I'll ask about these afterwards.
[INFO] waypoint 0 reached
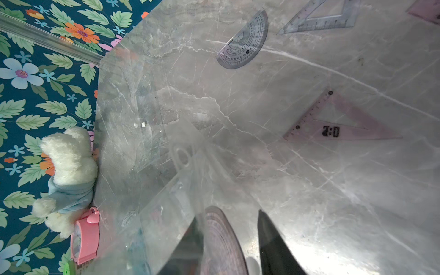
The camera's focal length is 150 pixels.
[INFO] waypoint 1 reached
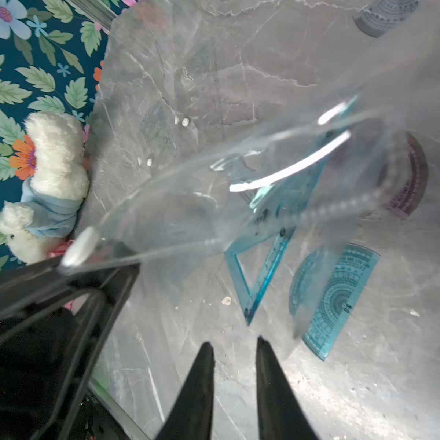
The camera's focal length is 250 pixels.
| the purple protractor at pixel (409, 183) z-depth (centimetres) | 20.1 |
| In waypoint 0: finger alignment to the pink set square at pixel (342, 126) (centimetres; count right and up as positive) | [+12.4, +2.0] |
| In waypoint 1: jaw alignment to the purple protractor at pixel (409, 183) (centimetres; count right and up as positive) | [+14.6, +1.9] |
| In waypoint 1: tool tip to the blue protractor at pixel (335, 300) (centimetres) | 15.7 |
